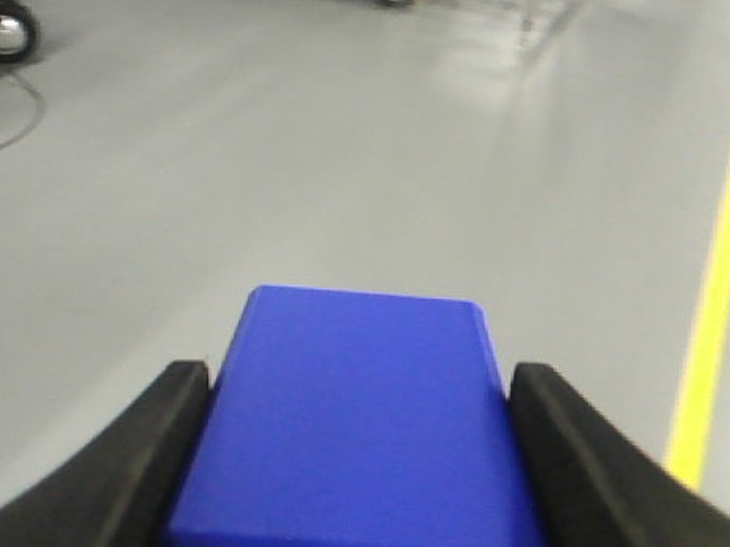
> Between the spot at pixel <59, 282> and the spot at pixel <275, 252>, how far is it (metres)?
Roughly 0.46 m.
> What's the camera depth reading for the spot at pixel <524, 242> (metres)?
Roughly 1.86 m.
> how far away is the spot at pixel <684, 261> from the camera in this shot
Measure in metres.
Roughly 1.85 m.
